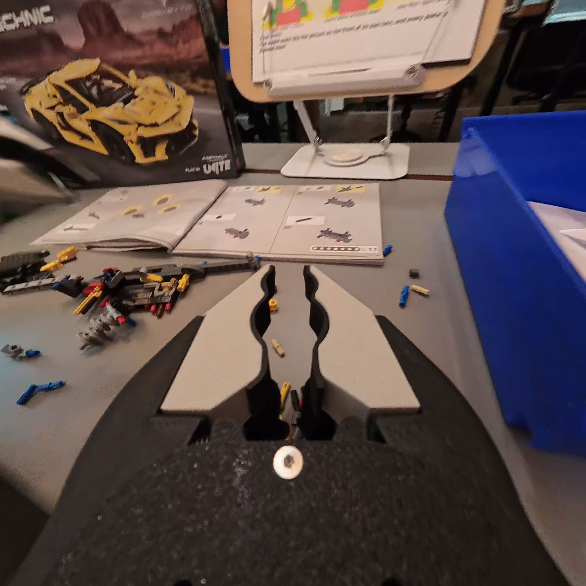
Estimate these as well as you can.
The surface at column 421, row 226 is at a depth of 0.309 m.
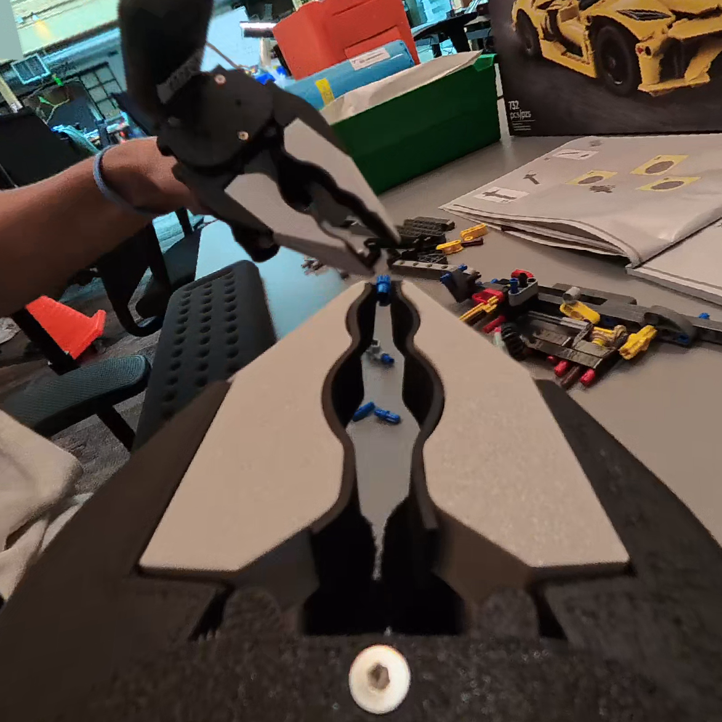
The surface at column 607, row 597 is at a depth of 0.060 m.
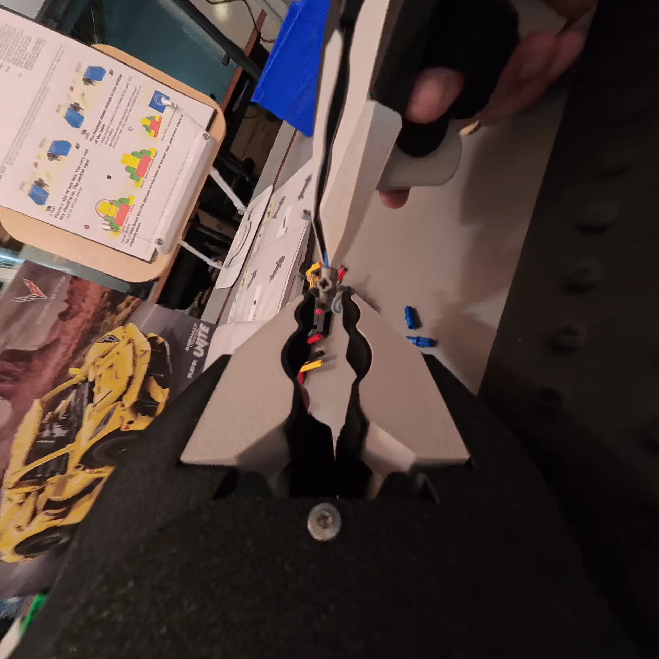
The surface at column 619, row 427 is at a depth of 0.075 m.
